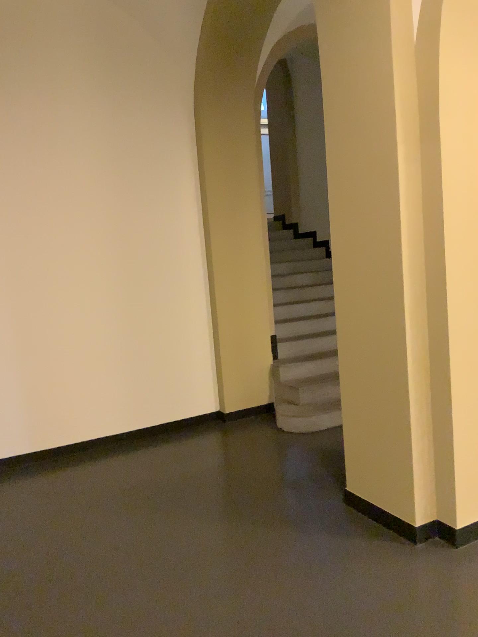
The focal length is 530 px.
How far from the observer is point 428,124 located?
2463 mm

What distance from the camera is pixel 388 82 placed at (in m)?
2.48

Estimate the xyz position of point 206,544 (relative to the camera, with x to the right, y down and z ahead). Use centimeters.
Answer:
(-16, 121, 275)

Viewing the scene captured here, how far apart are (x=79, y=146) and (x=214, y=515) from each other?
9.93 ft

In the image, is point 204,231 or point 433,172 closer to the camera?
point 433,172

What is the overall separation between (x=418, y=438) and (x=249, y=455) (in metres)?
1.70

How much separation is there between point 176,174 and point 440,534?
349cm

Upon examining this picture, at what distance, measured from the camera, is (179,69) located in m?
4.62

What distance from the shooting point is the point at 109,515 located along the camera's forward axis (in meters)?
3.17

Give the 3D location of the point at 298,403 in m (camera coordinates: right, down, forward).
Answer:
(0.53, 0.80, 4.61)

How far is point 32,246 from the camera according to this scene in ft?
13.6

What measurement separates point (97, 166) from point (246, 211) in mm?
1378

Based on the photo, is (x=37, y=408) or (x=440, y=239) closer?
(x=440, y=239)

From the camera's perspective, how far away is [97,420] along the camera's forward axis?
447cm

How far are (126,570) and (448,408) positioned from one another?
5.71 ft

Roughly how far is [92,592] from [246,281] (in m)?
3.08

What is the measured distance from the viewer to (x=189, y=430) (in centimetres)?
470

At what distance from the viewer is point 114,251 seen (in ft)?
14.7

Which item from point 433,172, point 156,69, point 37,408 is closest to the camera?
point 433,172

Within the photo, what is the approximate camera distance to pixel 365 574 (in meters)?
2.40

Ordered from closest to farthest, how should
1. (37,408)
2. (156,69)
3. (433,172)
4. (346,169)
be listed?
(433,172) < (346,169) < (37,408) < (156,69)

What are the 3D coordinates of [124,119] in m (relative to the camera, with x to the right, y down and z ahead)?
(-0.96, -1.62, 4.47)
